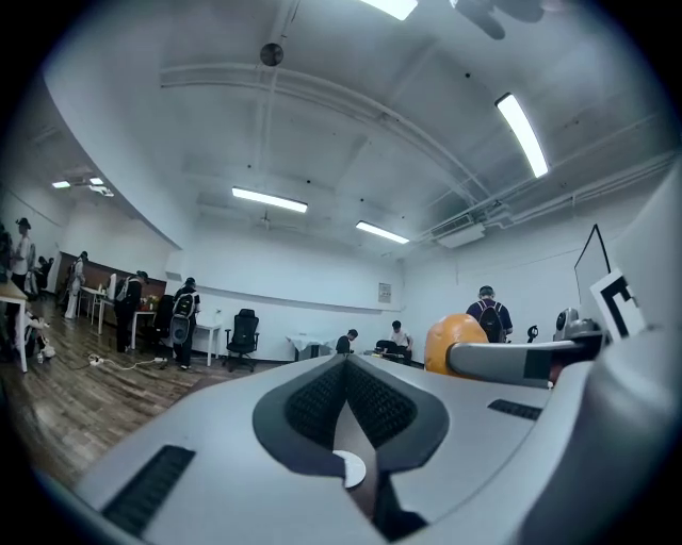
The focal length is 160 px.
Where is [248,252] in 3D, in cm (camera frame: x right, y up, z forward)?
(-228.1, 50.7, 355.6)

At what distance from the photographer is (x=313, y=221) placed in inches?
153.53

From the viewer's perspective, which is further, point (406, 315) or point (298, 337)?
point (406, 315)

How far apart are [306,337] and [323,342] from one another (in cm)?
47.1

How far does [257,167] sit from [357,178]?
182.3cm

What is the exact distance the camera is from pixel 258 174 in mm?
2536

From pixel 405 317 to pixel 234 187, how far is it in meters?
5.232

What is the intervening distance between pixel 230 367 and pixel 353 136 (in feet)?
14.737

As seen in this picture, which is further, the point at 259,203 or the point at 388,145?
the point at 259,203

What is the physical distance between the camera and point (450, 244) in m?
3.333

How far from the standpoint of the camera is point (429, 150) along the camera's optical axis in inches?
75.04

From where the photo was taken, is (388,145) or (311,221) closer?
(388,145)

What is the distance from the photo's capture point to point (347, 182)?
2.800 m

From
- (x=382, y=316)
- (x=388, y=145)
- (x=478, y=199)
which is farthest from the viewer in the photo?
(x=382, y=316)

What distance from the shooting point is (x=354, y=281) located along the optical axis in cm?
449.3

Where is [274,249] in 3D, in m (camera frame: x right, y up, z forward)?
(-1.720, 0.604, 3.819)

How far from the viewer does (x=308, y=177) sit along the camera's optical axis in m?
2.709

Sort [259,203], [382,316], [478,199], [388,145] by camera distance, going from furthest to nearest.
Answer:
[382,316] > [259,203] > [478,199] > [388,145]

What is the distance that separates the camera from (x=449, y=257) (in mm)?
3768

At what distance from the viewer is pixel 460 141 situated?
163.4 centimetres

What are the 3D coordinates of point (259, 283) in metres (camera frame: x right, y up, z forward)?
(-1.972, -0.234, 3.541)

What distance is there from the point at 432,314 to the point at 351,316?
2.180 meters

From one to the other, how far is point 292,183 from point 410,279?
13.622 ft
